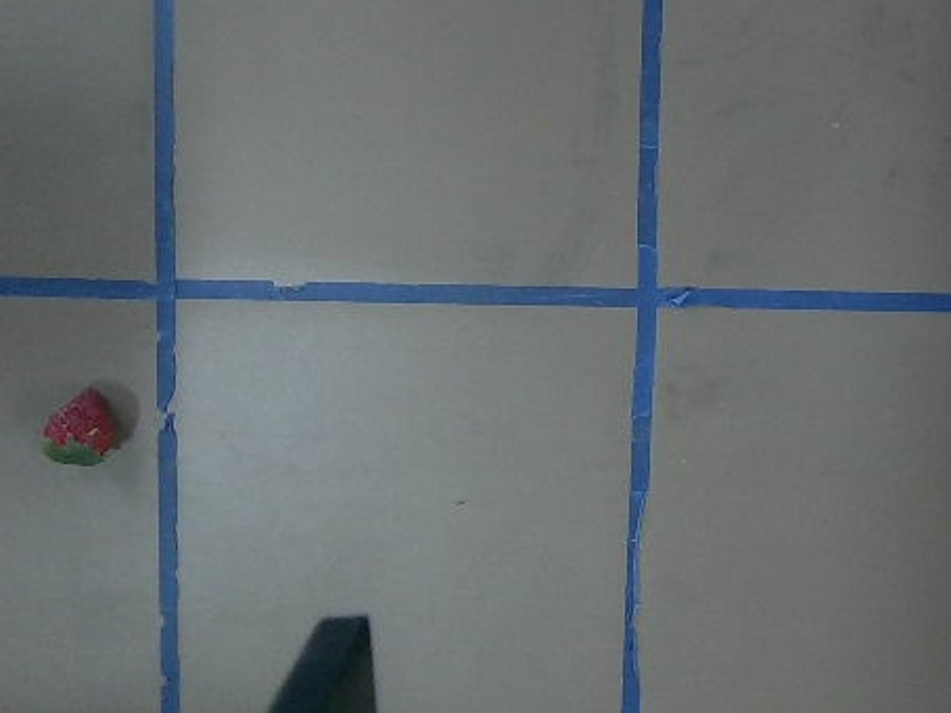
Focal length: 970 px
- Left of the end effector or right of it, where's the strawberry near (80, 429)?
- left
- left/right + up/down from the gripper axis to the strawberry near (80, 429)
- left: 10.3 in, then down: 1.8 in
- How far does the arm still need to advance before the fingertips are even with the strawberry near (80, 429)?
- approximately 12.0 in
